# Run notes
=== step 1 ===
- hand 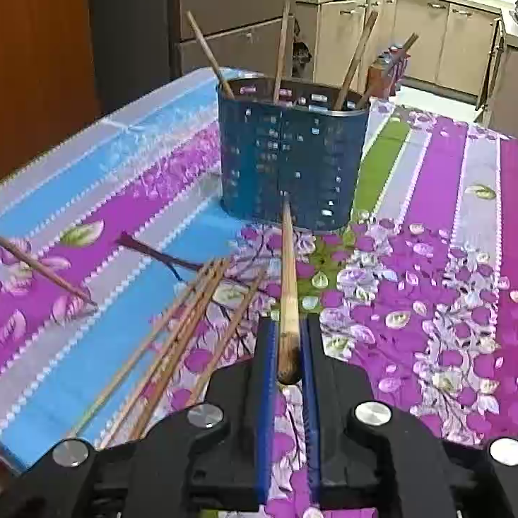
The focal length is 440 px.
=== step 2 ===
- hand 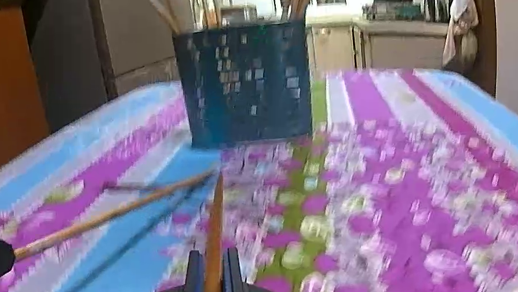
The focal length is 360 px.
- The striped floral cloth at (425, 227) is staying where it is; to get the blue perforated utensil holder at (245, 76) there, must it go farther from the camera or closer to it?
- closer
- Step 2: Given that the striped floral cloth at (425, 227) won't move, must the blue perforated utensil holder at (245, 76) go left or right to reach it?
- right
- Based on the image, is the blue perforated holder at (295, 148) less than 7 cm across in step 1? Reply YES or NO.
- NO
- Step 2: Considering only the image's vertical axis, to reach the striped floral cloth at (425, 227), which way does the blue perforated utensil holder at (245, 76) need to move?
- down
